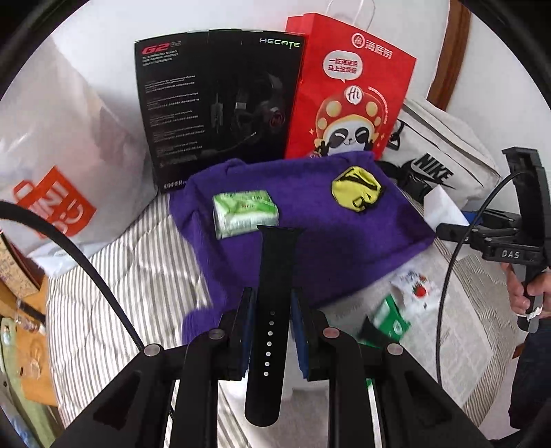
> If a scanner bar swept this photo starting at its right side, which would it pass over later, the yellow-and-black pouch or the green tissue pack?
The green tissue pack.
> Which way, left or right in the image, would the yellow-and-black pouch be shoved if the green tissue pack were pushed straight into it?
Right.
